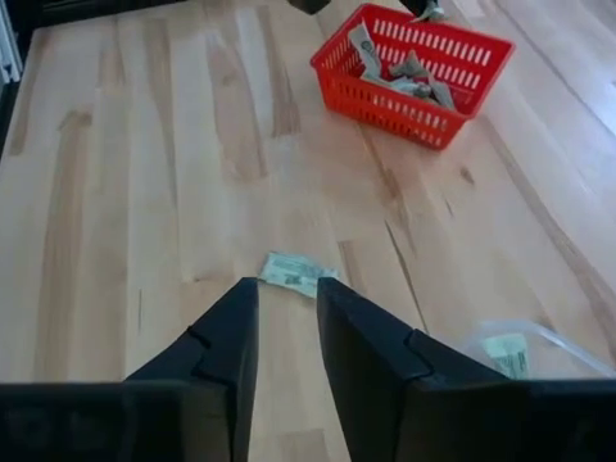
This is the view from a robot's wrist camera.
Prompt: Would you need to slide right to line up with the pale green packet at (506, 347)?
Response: Yes

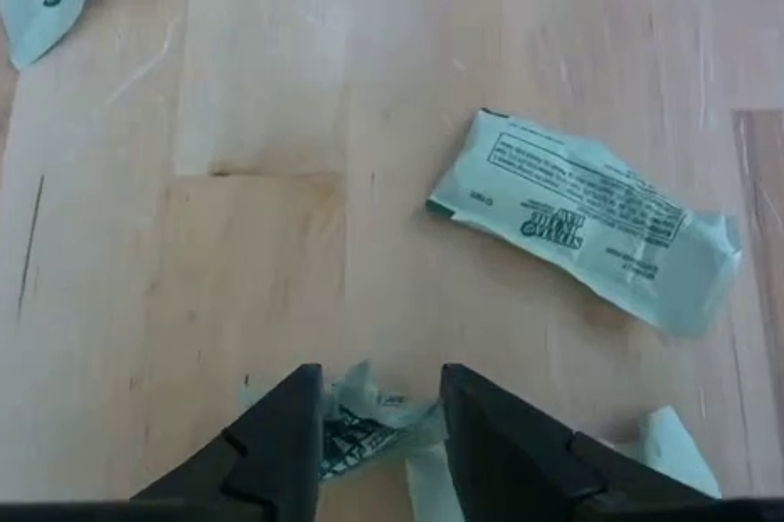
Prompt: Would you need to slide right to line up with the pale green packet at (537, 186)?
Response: Yes

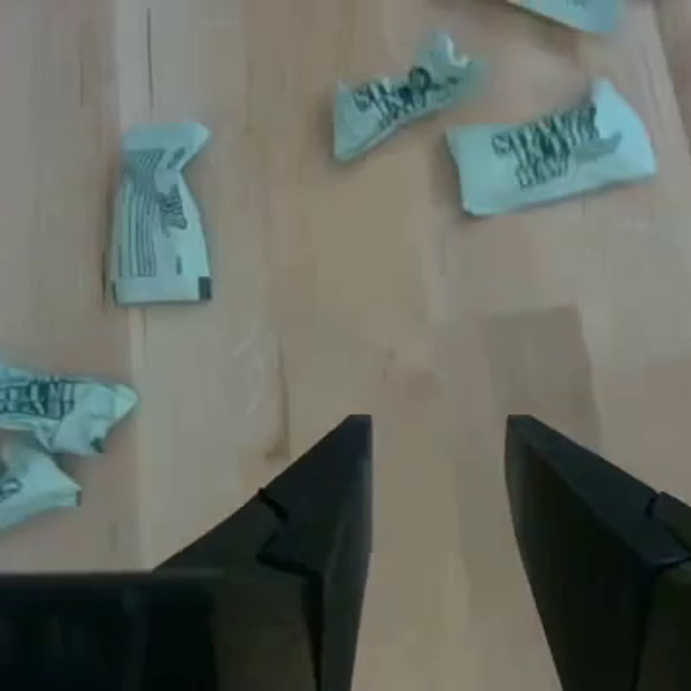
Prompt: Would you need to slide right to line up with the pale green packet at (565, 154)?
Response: Yes

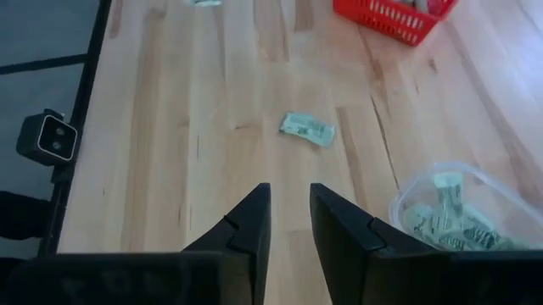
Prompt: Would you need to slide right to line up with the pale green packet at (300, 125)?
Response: Yes

